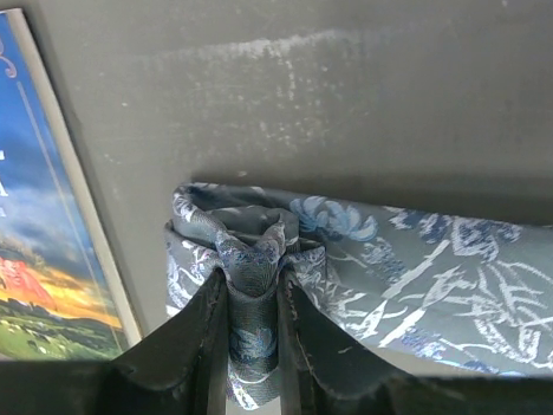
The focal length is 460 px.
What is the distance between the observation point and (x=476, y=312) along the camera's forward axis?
0.138 meters

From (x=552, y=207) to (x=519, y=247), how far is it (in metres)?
0.014

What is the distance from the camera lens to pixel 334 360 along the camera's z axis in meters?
0.079

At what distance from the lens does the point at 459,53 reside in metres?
0.115

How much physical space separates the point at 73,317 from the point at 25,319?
0.171ft

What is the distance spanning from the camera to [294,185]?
15.3cm

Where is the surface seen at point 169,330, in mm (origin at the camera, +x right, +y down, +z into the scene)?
(-22, 26, 94)

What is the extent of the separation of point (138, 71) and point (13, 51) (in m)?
0.049

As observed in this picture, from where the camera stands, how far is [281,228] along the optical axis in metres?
0.140

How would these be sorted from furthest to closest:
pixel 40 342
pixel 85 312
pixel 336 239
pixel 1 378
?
pixel 40 342 > pixel 85 312 > pixel 336 239 > pixel 1 378

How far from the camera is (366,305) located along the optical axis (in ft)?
0.509

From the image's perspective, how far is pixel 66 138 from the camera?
0.604 ft

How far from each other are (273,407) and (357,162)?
0.138 meters

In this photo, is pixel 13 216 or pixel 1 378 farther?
pixel 13 216

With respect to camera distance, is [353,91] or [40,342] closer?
[353,91]

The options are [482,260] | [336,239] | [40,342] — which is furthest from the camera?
[40,342]

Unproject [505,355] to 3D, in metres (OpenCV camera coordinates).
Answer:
(0.070, 0.045, 0.143)

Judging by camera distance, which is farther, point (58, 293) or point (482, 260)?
point (58, 293)

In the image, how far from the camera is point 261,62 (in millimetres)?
137

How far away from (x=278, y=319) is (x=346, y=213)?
0.043 meters

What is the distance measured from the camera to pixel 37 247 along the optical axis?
0.220m

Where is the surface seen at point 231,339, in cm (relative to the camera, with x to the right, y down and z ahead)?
(-1.3, 3.6, 12.5)
